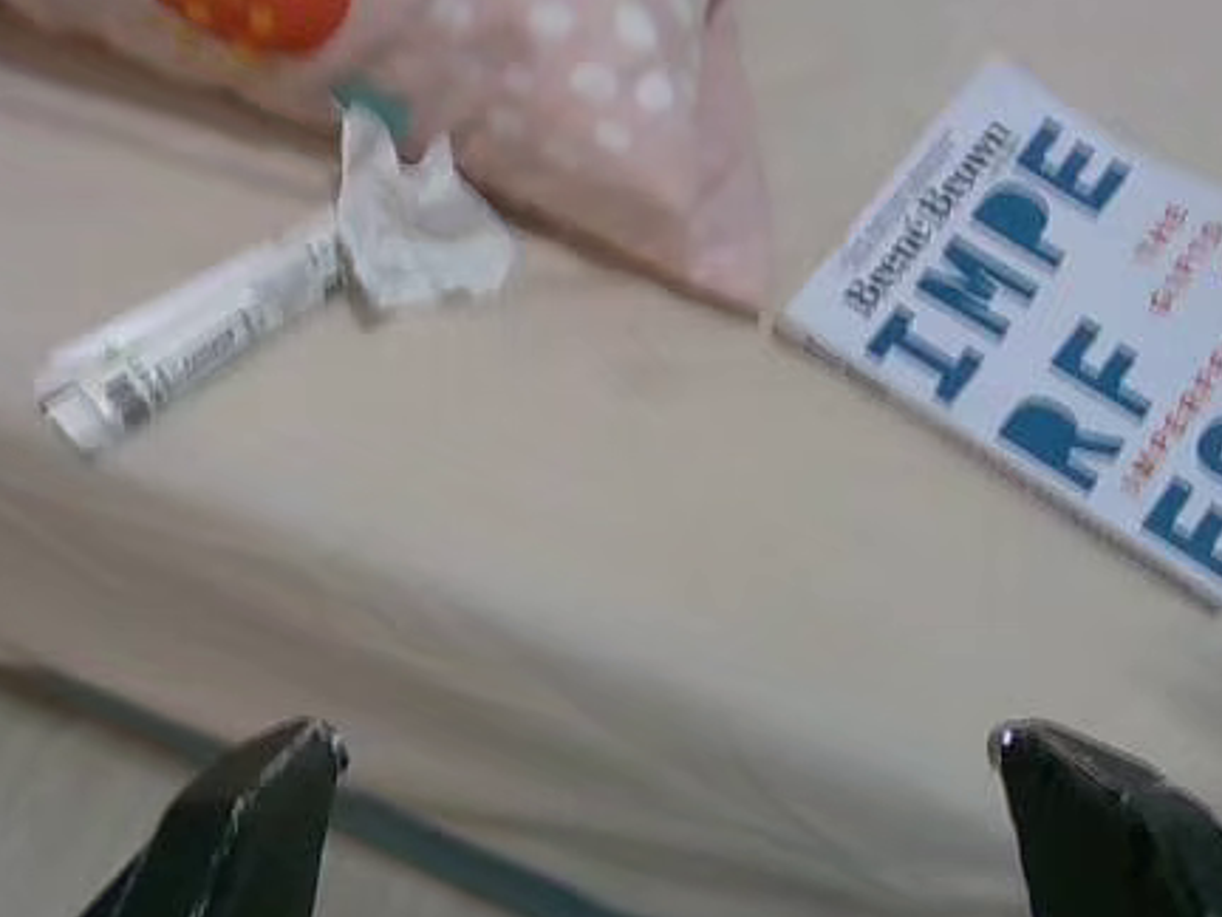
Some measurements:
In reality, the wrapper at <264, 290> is 0.037 m wide.
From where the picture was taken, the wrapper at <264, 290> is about 0.432 m away.
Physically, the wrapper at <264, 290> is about 0.126 m in length.
